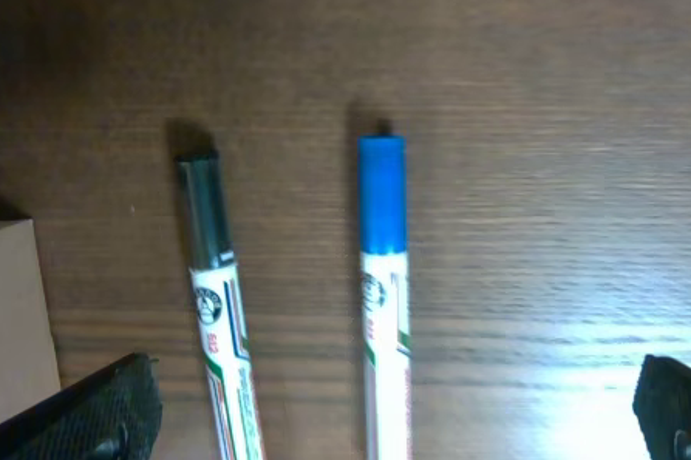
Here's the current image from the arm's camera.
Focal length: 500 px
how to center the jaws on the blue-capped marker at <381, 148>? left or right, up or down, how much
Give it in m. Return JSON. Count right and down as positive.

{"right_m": -0.007, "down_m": -0.019}

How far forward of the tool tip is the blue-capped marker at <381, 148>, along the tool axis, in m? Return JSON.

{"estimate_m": 0.078}

